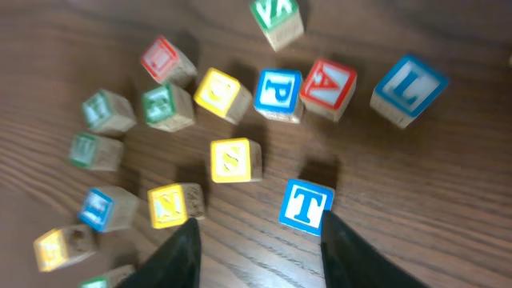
If this photo were flipped upside down, would the yellow cube at (235, 153) appear below the yellow block at (219, 86)? -> No
Counting items across the picture from one side, which side, right or left, should you count from for the yellow block at (219, 86) to be counted after the blue cube at (408, 89)? -> Right
If a tool must reach the blue cube at (408, 89) from the side facing the yellow block at (219, 86), is that left or right, from the camera's view? -> Left
